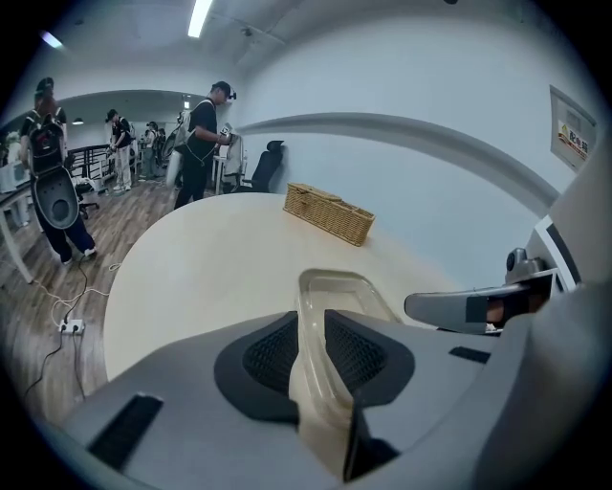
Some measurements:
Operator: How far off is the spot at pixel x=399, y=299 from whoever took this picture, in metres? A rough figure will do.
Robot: 0.25 m, roughly.
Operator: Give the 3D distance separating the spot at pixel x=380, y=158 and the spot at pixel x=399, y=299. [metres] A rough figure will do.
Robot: 1.14 m
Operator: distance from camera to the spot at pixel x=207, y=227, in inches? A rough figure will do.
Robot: 11 in, roughly.
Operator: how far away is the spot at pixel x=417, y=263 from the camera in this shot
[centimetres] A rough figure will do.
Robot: Estimated at 44 cm.
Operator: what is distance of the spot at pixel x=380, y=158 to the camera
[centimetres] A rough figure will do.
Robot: It's 98 cm away.
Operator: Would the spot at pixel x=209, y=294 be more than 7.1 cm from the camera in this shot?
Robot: yes
